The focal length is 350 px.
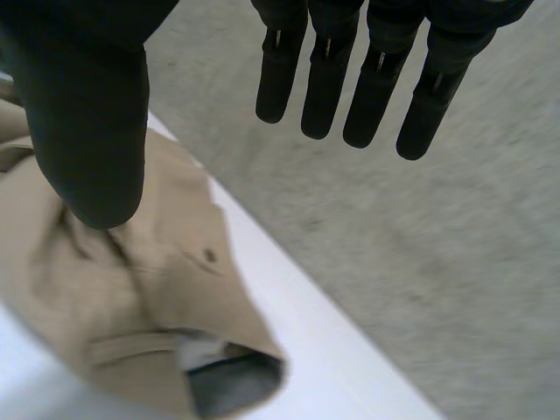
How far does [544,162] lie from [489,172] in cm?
6.7

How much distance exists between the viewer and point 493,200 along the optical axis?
1.629 feet

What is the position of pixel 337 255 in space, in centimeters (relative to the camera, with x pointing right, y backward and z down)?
(10.2, -58.5, 8.1)

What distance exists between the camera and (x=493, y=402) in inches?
20.21

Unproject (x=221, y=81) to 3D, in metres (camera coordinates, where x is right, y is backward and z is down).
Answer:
(-0.102, -0.636, -0.232)

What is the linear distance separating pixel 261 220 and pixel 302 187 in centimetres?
9.8

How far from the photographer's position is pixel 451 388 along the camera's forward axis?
0.53m

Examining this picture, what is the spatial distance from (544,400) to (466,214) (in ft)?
0.93

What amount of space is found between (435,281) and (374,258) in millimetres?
97

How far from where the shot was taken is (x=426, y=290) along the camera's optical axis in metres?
0.54

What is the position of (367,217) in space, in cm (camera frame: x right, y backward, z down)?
(14.7, -56.2, 1.7)

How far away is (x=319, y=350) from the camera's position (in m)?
0.49

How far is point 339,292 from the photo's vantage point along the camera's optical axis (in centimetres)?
58.8

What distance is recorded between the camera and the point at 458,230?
0.52 meters

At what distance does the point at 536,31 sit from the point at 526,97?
3.37 inches

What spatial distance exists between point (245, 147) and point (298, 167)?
0.356 feet

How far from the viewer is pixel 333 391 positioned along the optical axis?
1.467 ft

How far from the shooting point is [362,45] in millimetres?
541
